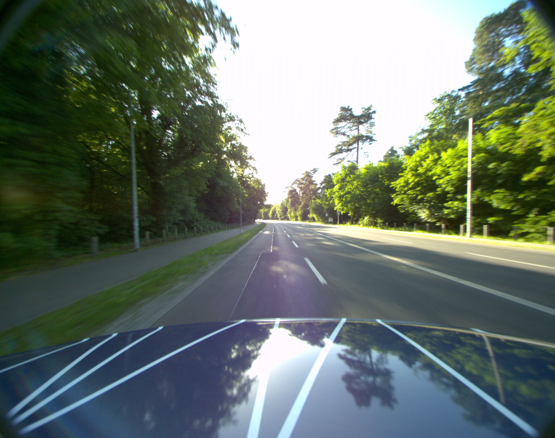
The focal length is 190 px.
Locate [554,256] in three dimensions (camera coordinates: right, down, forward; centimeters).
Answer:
(1021, 131, 721)

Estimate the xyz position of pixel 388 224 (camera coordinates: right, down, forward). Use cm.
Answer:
(1424, 39, 2526)

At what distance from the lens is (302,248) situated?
1071cm

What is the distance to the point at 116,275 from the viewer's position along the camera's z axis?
611 centimetres

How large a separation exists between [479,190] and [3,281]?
79.2ft

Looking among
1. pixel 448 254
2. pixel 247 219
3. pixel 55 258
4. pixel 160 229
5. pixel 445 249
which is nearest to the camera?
pixel 55 258

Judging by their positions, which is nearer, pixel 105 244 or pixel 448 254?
pixel 448 254

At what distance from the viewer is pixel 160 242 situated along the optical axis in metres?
14.1

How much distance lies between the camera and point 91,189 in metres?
15.6

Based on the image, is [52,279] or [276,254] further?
[276,254]

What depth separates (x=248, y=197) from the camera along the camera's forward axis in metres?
47.4

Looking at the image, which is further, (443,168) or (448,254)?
(443,168)

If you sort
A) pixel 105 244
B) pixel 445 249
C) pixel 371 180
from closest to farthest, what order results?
pixel 445 249 < pixel 105 244 < pixel 371 180

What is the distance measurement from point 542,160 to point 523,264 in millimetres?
11406

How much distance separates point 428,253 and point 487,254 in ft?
6.81

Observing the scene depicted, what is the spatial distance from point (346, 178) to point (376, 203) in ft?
23.9

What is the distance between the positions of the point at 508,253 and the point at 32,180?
1707 centimetres

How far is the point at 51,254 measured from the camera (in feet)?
21.7

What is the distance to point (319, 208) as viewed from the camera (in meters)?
62.3

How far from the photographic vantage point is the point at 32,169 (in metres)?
5.82

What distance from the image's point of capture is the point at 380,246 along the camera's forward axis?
1059 centimetres

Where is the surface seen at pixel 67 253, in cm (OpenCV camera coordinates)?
(-953, 146, 878)

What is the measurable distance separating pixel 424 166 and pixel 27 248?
2876 centimetres
